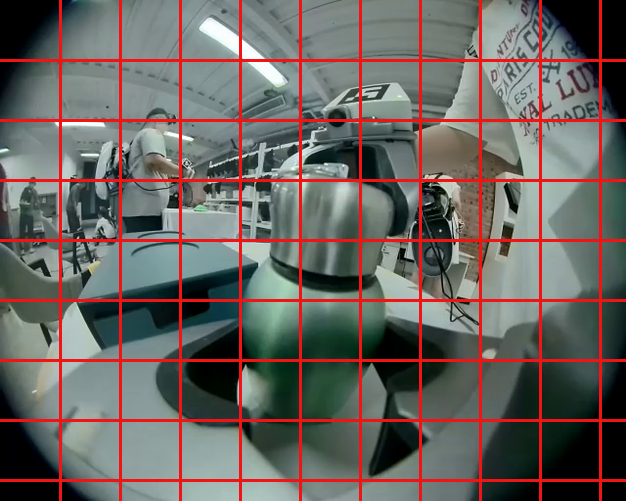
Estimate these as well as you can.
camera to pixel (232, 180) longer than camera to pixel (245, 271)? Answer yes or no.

Yes.

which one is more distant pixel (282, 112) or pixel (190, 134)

pixel (190, 134)

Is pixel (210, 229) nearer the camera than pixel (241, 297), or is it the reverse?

pixel (241, 297)

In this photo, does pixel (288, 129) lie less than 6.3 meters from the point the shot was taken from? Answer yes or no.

Yes.

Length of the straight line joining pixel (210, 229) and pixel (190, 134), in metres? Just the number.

4.44

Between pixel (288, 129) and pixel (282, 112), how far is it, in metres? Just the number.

0.54

